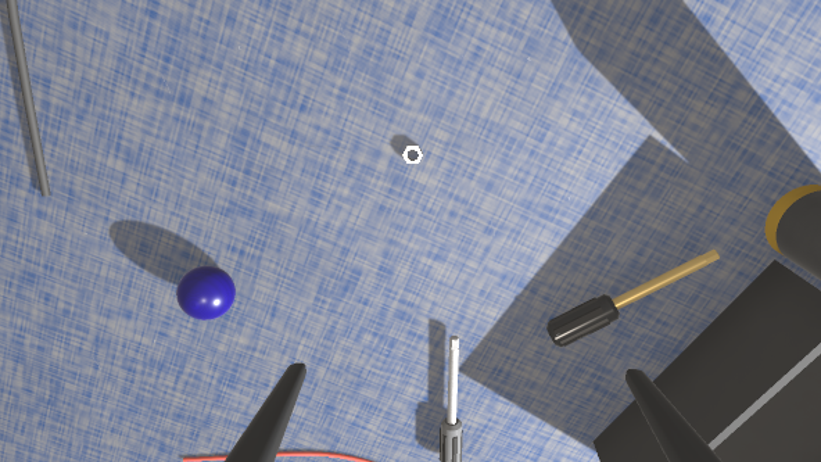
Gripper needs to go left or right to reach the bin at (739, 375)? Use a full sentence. To bring the tool in line with the bin at (739, 375), nudge it right.
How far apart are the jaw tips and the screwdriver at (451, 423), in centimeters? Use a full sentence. The separation between the fingertips and the screwdriver at (451, 423) measures 35.3 centimeters.
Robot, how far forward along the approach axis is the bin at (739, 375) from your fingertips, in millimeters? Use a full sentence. The fingertips would come level with the bin at (739, 375) after a forward move of 210 millimeters.
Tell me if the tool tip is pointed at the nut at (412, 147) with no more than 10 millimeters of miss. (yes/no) No.
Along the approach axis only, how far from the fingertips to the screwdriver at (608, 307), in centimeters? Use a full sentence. The along-axis distance from the fingertips to the screwdriver at (608, 307) works out to 25.3 centimeters.
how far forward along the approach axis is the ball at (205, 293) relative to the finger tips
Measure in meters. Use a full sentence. Along where the gripper points, the separation between its tips and the ball at (205, 293) is 0.245 meters.
